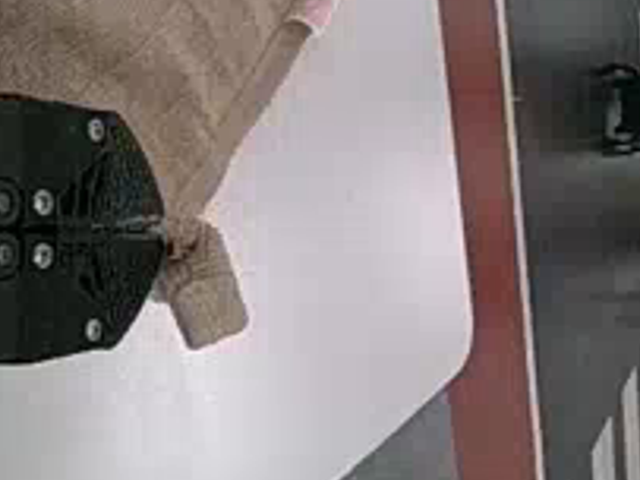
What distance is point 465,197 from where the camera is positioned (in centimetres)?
254.9

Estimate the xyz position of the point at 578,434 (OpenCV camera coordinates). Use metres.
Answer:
(1.479, 1.109, 3.797)

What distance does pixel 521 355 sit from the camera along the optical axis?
303.8cm

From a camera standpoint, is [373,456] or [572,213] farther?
[572,213]

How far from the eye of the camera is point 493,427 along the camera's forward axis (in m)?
2.721

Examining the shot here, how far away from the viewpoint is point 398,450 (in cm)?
207.3

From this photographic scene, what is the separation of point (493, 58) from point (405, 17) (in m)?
2.507

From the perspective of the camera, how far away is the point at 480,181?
2.673 meters

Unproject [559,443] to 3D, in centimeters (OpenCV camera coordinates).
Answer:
(126.5, 107.2, 351.2)

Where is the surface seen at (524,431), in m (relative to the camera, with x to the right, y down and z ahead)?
(0.932, 0.865, 3.040)

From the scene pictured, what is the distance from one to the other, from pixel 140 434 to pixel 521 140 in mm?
3042

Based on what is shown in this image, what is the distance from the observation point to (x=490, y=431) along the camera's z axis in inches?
106.28

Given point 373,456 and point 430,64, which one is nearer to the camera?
point 430,64

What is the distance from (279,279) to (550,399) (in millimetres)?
3352

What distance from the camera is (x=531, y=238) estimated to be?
319.3 centimetres

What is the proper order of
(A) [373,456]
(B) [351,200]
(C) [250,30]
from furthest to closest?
(A) [373,456] > (B) [351,200] > (C) [250,30]

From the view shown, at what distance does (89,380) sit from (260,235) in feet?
0.359

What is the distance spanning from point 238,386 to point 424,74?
10.98 inches

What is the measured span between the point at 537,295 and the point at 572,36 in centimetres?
170.8

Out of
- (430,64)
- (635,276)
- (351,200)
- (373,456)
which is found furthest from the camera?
(635,276)

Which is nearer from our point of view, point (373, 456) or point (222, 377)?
point (222, 377)

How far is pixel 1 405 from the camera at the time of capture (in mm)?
250

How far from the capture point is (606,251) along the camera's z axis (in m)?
4.555
